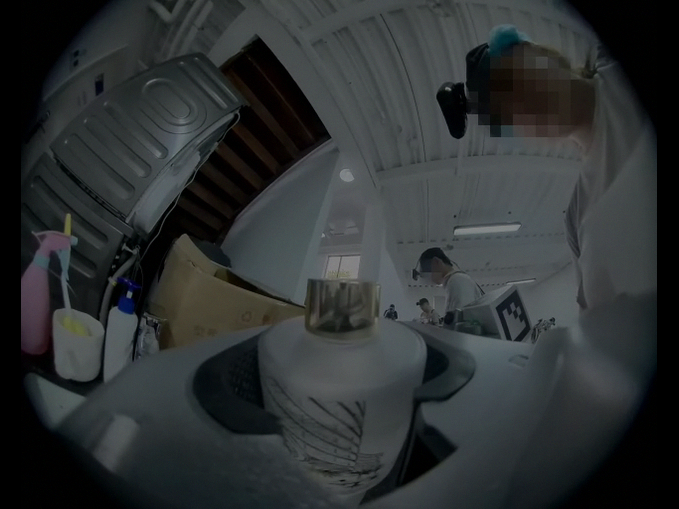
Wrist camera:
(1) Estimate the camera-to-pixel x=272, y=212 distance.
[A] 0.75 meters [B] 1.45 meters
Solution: [B] 1.45 meters
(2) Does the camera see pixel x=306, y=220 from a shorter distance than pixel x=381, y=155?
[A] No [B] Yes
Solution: [B] Yes
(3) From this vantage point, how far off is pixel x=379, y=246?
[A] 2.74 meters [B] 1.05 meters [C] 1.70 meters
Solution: [C] 1.70 meters
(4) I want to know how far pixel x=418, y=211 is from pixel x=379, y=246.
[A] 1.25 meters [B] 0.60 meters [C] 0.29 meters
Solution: [A] 1.25 meters
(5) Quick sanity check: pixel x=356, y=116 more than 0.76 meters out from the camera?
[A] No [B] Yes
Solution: [B] Yes
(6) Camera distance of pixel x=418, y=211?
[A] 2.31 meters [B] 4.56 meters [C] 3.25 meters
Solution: [A] 2.31 meters
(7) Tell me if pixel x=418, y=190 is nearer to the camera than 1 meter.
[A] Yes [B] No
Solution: [B] No
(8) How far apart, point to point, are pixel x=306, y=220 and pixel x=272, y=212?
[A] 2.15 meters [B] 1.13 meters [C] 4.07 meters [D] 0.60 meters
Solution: [D] 0.60 meters
